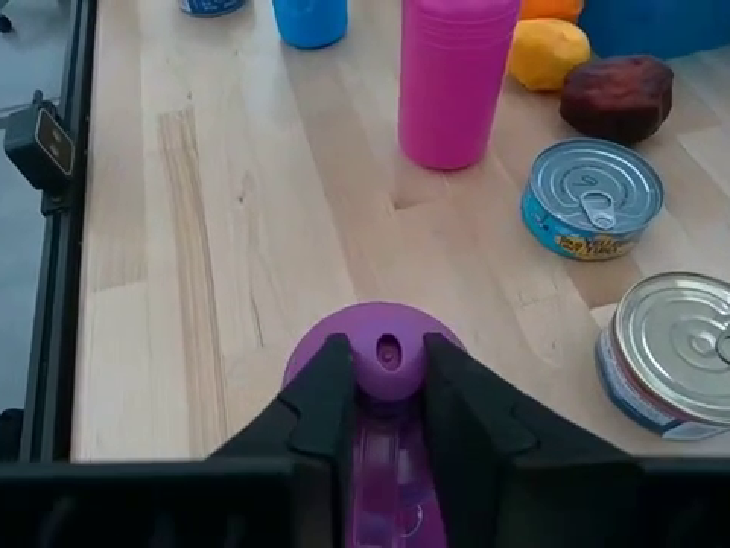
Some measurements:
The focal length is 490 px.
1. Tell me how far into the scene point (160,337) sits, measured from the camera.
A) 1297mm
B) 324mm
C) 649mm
B) 324mm
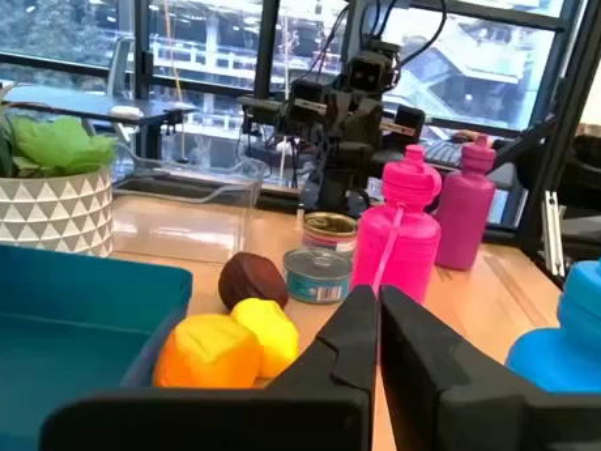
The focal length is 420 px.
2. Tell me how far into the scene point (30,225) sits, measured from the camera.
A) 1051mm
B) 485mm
B) 485mm
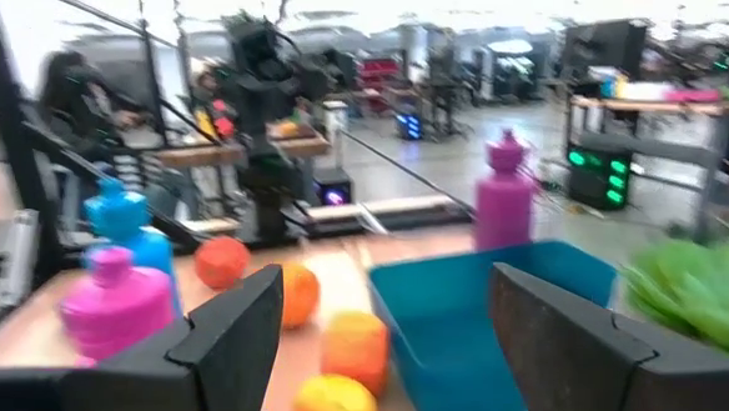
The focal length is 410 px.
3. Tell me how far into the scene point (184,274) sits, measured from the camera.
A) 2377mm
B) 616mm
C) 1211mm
B) 616mm
